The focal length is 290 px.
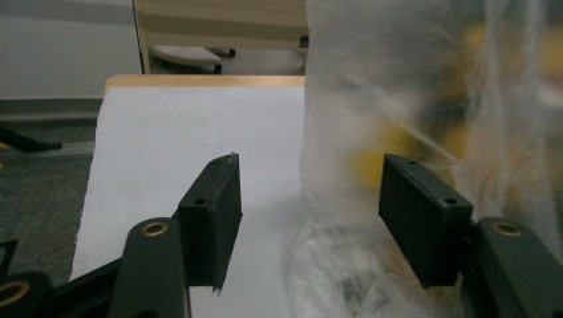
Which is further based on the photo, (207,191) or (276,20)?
(276,20)

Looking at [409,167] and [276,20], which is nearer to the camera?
[409,167]

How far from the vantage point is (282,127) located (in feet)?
1.301

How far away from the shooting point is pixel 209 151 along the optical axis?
329mm

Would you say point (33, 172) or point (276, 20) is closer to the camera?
point (33, 172)

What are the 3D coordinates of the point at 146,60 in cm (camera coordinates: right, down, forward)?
(-61.6, -45.3, 130.8)

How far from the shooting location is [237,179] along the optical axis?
0.096 metres

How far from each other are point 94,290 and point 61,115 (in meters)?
1.595

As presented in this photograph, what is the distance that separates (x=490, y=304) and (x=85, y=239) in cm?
25.7

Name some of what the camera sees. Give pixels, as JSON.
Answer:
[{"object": "bag", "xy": [424, 100]}]

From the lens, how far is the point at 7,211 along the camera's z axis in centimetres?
97.1

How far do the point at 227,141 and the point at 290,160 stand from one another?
0.080m

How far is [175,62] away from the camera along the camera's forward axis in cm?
186.8

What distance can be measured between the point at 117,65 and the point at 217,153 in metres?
1.205

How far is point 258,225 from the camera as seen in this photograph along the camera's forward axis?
259 mm

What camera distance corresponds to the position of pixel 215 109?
40.4 centimetres

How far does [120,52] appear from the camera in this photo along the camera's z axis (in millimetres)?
1234

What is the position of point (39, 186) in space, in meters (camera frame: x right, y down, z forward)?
(-0.907, 0.101, 1.068)
